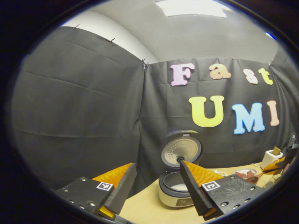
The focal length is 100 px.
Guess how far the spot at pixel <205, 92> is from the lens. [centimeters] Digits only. 87.1
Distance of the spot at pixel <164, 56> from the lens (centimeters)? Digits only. 257.7
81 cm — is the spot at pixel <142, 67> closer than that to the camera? nope
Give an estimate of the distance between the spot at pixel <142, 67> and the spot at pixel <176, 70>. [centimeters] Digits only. 50.0
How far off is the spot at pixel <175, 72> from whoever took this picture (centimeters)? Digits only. 108.1
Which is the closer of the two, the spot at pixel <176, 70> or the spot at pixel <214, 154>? spot at pixel <214, 154>
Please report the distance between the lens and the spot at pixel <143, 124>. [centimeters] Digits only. 108.7
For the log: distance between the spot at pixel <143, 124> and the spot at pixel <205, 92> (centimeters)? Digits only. 76.7
